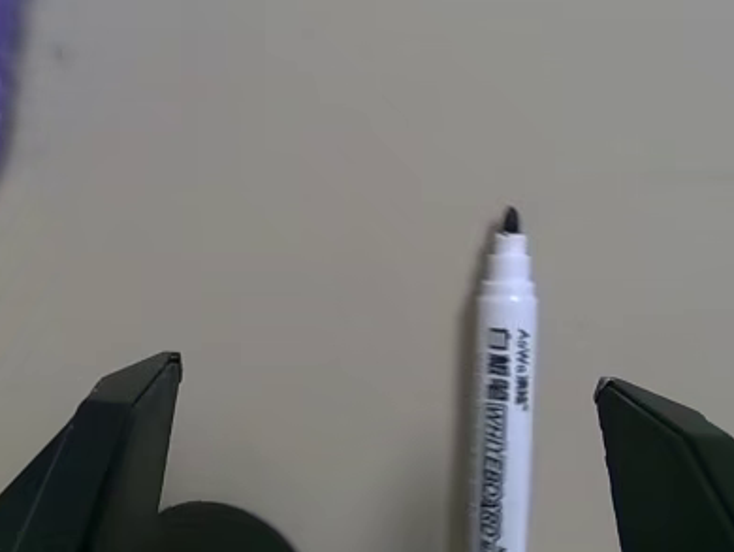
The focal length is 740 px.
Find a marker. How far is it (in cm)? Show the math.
Location: (501, 462)
Opposite edges: (467, 446), (531, 449)
Apparent size = √((531 − 467)² + (449 − 446)²) = 64 px
Actual size ≈ 1.5 cm
Distance from the camera = focal length × actual size ÷ apparent size = 740 × 1.5 ÷ 64 = 17.3 cm
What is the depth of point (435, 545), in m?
0.200
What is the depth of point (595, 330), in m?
0.181
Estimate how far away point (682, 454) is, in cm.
10.1
